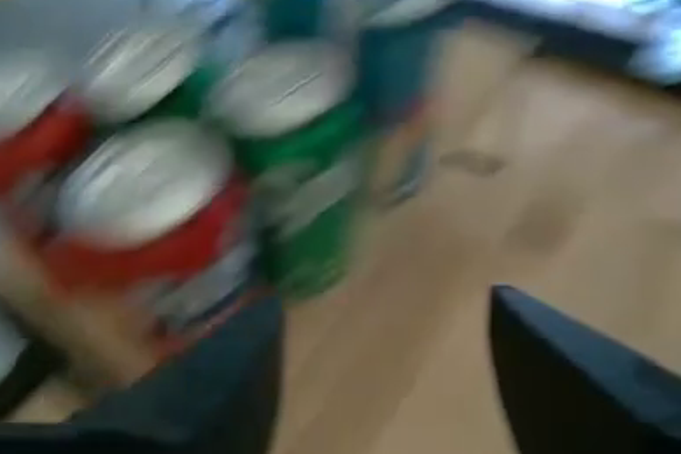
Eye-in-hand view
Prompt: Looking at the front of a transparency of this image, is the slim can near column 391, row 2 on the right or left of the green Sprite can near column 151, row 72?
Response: Right

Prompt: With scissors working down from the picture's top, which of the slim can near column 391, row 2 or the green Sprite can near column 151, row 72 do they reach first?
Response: The slim can

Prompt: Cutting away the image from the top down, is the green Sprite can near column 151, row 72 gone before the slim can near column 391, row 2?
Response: No

